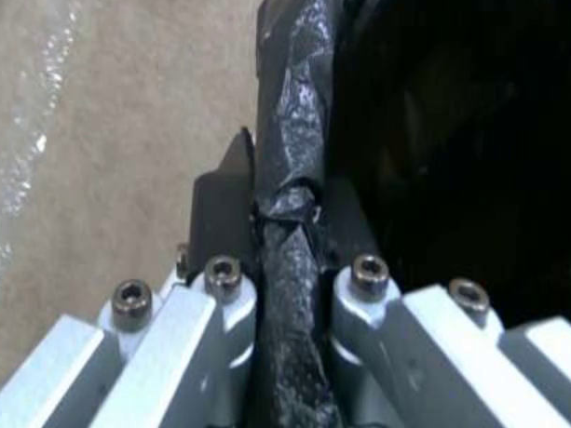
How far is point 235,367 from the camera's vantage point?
9.7cm

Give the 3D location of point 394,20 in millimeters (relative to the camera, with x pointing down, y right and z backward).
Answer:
(-49, 36, -156)

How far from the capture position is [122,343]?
90 millimetres

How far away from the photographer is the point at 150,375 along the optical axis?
0.247 feet

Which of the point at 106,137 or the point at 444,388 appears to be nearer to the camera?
the point at 444,388

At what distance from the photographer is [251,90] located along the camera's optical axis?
2.020ft

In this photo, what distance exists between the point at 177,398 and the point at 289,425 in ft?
0.088

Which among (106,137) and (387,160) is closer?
(387,160)

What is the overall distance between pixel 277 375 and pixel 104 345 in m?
0.035

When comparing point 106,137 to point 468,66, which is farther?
point 106,137

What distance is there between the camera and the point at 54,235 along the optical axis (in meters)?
0.476

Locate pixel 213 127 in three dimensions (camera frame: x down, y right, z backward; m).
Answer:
(-0.084, -0.093, -0.579)

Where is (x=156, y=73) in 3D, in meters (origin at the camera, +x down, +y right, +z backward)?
(-0.140, -0.170, -0.580)

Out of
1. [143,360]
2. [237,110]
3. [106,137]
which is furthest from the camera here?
[237,110]

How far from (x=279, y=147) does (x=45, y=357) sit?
6.3 centimetres

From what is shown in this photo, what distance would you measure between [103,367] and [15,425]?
19mm

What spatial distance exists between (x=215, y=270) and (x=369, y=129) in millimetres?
101

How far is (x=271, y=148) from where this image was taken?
11.5 centimetres

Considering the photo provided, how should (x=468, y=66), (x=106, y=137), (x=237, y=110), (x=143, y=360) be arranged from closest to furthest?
1. (x=143, y=360)
2. (x=468, y=66)
3. (x=106, y=137)
4. (x=237, y=110)

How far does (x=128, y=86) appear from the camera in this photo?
1.842ft

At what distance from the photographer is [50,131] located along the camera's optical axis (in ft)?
1.681

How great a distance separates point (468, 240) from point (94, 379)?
0.184 m

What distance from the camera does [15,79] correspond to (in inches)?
20.46
